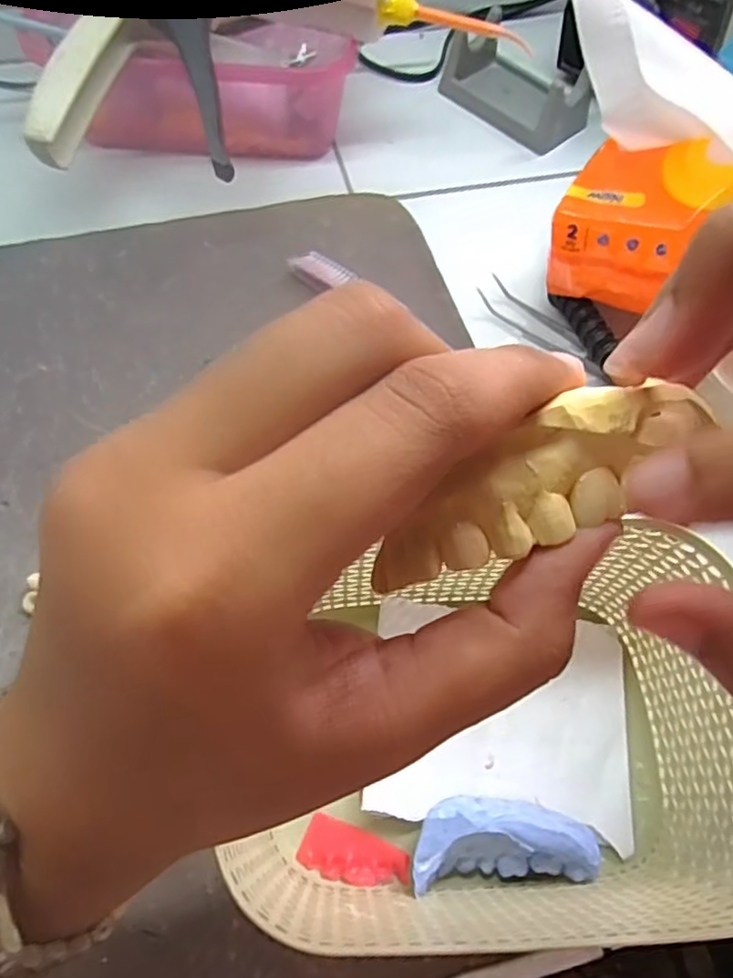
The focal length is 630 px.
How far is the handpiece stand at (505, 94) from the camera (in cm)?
42.9
